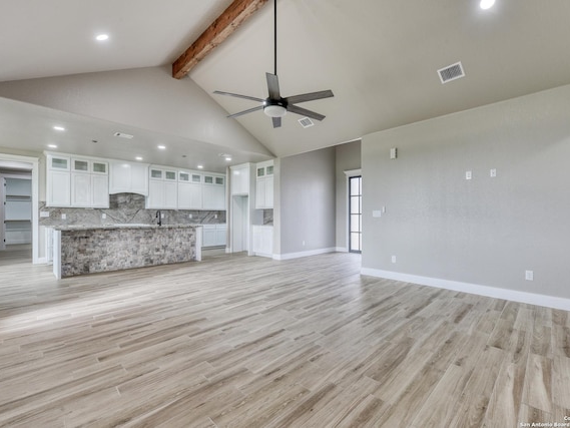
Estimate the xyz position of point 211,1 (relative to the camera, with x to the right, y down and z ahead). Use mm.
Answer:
(-902, -2619, 3293)

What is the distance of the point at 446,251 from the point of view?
4.28m

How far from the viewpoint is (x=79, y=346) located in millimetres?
2363

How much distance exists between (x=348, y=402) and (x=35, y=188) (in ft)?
26.9

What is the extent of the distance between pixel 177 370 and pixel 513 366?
2.57 m

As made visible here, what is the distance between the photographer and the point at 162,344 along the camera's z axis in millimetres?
2404

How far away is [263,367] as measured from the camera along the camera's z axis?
6.70ft

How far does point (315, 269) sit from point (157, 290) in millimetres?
3062

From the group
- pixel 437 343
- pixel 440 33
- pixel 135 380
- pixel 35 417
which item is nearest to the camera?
pixel 35 417

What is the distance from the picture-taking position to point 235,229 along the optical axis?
8.50 m

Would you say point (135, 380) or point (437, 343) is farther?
point (437, 343)

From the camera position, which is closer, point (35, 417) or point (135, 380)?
point (35, 417)

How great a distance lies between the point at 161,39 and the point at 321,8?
2273mm

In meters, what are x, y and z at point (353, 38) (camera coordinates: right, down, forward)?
(0.89, -2.28, 3.47)

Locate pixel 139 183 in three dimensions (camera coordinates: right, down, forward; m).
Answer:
(-4.17, -0.86, 7.67)

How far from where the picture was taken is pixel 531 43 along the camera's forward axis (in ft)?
9.63

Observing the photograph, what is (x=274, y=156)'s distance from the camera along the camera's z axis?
6973 millimetres

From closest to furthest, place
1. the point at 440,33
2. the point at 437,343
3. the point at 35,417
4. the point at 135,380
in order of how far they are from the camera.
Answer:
the point at 35,417 → the point at 135,380 → the point at 437,343 → the point at 440,33

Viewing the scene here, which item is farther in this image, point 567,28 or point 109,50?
point 109,50

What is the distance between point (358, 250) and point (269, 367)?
21.7ft

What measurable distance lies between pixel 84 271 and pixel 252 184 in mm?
4388

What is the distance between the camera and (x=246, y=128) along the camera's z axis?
245 inches

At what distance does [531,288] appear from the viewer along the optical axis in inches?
139
